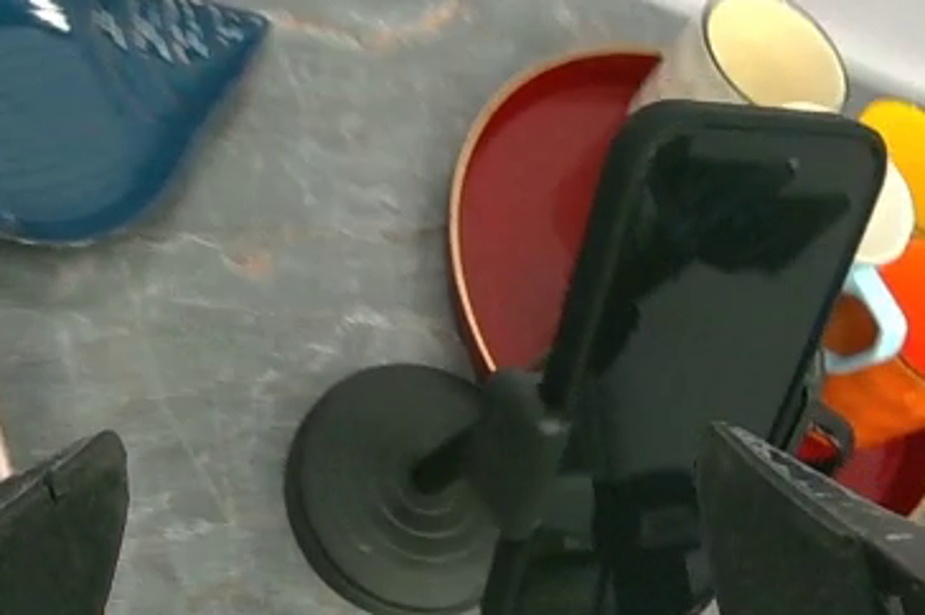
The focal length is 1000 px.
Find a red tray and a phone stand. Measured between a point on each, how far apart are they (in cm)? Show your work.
Red tray: at (534, 153), depth ~ 54.2 cm
Phone stand: at (415, 463), depth ~ 42.1 cm
Difference across the image ~ 16.5 cm
Depth difference = 54.2 - 42.1 = 12.1 cm
Straight-line distance = sqrt(difference across the image**2 + depth difference**2) = sqrt(16.5**2 + 12.1**2) = 20.5 cm
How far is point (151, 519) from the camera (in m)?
0.39
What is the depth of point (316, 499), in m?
0.40
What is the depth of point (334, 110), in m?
0.51
